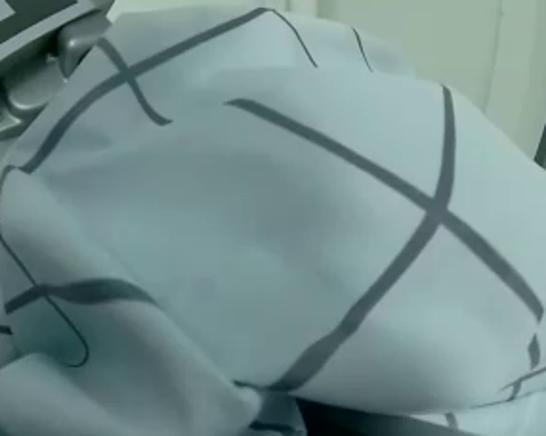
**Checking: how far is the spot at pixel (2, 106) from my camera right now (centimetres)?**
In camera coordinates, the spot at pixel (2, 106) has a depth of 7.5 cm.

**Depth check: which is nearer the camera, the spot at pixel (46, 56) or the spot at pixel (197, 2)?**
Measured from the camera, the closer of the spot at pixel (46, 56) and the spot at pixel (197, 2) is the spot at pixel (46, 56).

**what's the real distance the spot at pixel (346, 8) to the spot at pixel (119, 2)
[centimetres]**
distance from the spot at pixel (346, 8) to the spot at pixel (119, 2) is roughly 84.5 cm

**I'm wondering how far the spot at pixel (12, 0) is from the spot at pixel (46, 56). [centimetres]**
The straight-line distance between the spot at pixel (46, 56) and the spot at pixel (12, 0) is 2.6 cm.

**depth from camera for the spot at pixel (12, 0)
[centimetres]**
The depth of the spot at pixel (12, 0) is 6.0 cm.

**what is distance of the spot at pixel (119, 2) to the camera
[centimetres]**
The distance between the lens and the spot at pixel (119, 2) is 89.7 cm.

